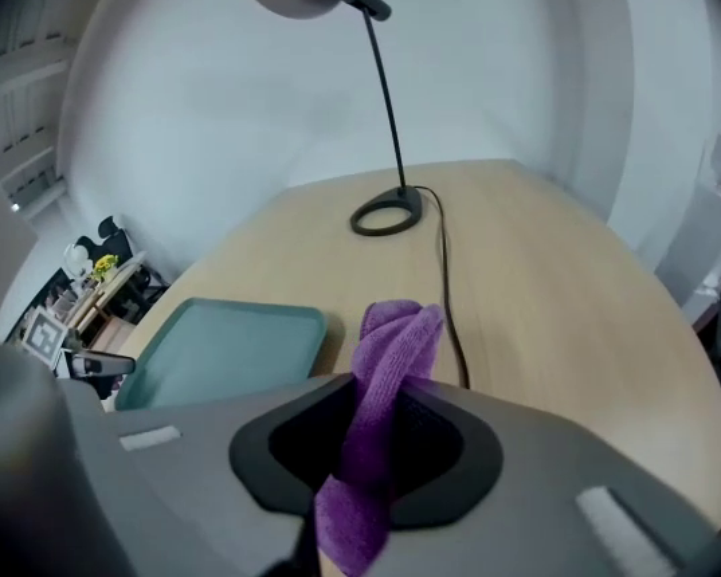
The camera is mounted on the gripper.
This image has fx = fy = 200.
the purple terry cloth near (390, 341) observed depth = 10.4 cm
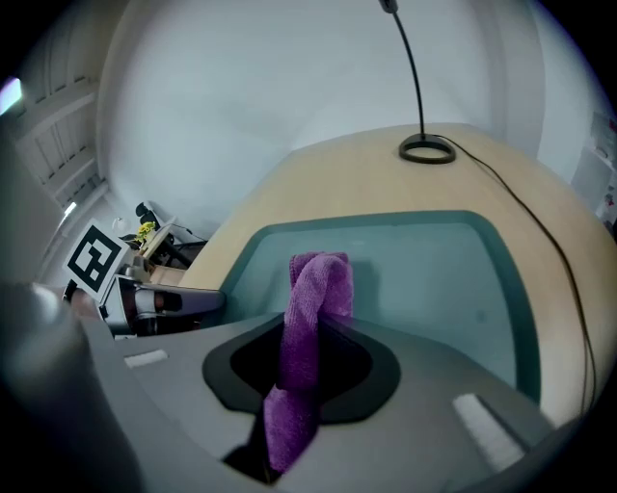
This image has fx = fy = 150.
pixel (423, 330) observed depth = 8.8 cm
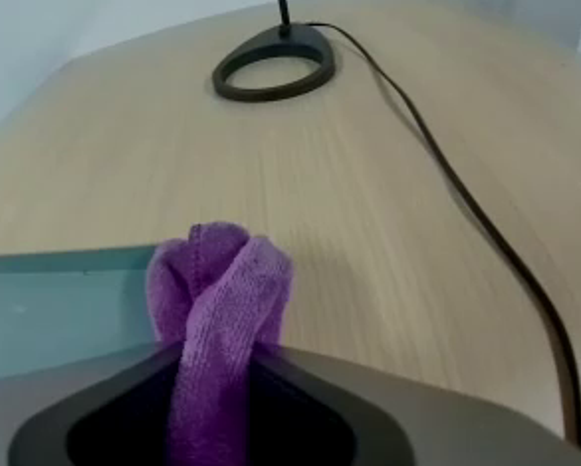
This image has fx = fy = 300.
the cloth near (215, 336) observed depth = 9.5 cm
